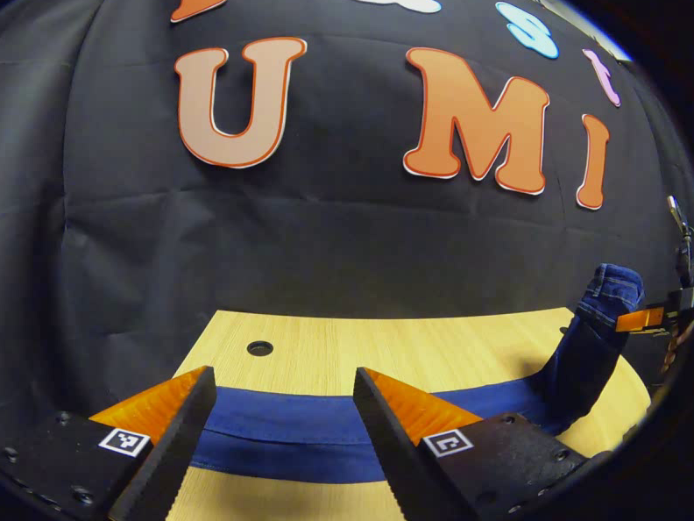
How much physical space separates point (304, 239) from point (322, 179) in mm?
138

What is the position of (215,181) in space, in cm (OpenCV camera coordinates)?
(-23.9, -16.7, 45.8)

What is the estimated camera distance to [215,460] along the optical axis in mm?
216

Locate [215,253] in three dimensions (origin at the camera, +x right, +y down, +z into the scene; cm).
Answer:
(-27.0, -1.5, 53.0)

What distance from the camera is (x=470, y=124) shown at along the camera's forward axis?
1.430ft

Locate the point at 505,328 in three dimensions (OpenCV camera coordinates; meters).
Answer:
(0.413, 0.191, 0.616)

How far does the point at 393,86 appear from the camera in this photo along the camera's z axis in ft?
1.31

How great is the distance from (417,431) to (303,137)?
47.6 cm

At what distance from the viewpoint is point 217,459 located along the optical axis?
219 millimetres

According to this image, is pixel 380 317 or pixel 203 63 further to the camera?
pixel 380 317

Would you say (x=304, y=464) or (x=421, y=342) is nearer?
(x=304, y=464)

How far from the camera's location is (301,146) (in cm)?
44.1

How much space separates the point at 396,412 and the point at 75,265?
68.0 centimetres

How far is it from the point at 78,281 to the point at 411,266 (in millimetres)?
750

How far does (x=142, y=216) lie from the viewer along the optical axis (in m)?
0.45

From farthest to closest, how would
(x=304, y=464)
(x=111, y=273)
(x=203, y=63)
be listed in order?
(x=111, y=273), (x=203, y=63), (x=304, y=464)

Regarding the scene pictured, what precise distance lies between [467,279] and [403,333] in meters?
0.21

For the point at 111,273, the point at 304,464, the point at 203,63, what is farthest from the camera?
the point at 111,273

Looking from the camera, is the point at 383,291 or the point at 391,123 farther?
the point at 383,291

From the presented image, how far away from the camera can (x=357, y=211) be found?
0.51 m

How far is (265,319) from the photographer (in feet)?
1.91

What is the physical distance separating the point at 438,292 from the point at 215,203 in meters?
0.54

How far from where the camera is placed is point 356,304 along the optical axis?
0.63 m
